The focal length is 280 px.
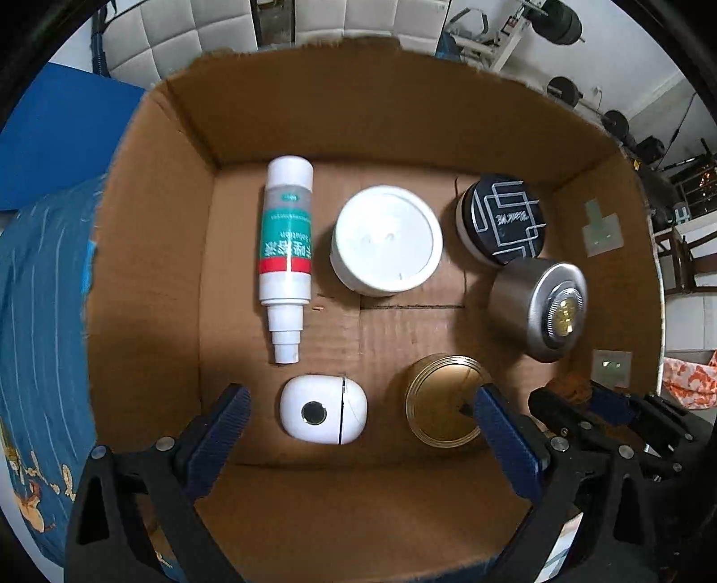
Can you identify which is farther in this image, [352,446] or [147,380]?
[352,446]

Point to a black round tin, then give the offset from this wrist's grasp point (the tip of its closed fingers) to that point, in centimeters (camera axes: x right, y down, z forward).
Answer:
[504,219], offset (10.4, -9.5, 4.1)

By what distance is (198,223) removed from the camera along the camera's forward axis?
0.166 metres

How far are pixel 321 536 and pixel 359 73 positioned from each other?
0.788 feet

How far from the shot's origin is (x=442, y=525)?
0.105m

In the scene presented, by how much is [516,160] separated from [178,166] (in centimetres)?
24.7

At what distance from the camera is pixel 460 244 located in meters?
0.200

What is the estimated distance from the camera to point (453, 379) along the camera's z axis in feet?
0.526

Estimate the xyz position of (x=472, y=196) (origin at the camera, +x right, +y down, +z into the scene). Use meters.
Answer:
(0.078, -0.074, 0.169)

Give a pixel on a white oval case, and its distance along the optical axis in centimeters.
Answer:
(323, 415), 15.4 centimeters

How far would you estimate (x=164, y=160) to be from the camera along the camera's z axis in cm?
11.3

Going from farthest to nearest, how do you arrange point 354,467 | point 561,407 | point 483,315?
point 483,315 > point 354,467 > point 561,407

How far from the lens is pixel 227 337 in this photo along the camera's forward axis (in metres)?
0.174

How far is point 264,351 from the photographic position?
0.176 metres

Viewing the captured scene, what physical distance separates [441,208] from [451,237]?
2.5 centimetres

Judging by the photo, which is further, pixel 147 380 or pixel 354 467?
pixel 354 467

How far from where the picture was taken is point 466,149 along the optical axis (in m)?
0.172

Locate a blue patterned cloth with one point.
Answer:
(41, 336)

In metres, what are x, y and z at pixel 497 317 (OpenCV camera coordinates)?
(0.093, 0.009, 0.170)

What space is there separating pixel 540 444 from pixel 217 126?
23.2cm

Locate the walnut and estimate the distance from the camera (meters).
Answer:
(567, 386), 0.138 meters

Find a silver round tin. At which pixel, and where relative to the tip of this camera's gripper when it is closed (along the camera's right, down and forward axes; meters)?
(542, 309), offset (0.107, -0.032, 0.005)

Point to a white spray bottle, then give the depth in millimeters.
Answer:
(287,251), 152 millimeters
